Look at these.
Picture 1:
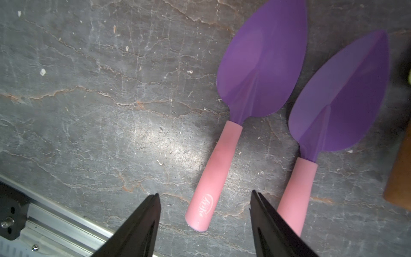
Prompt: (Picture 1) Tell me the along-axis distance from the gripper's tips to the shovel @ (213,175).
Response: Approximately 4.2 cm.

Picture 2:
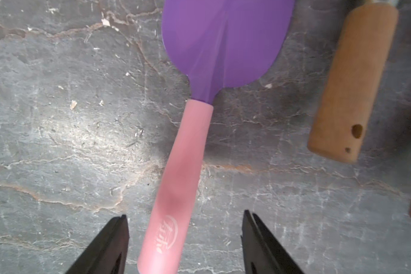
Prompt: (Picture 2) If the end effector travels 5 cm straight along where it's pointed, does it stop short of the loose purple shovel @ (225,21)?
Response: yes

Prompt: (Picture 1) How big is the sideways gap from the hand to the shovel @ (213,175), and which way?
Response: For the shovel @ (213,175): 1.0 cm to the right.

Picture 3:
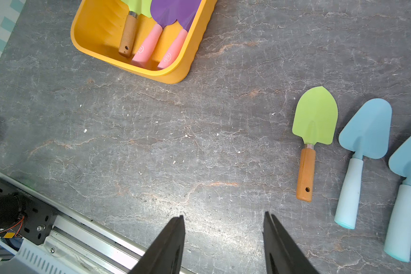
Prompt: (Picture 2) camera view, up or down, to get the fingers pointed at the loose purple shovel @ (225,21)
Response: Up.

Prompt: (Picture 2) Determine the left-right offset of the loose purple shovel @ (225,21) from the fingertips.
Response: Roughly 2.5 cm to the right.

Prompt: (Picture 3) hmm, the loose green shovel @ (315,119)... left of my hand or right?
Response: The answer is right.

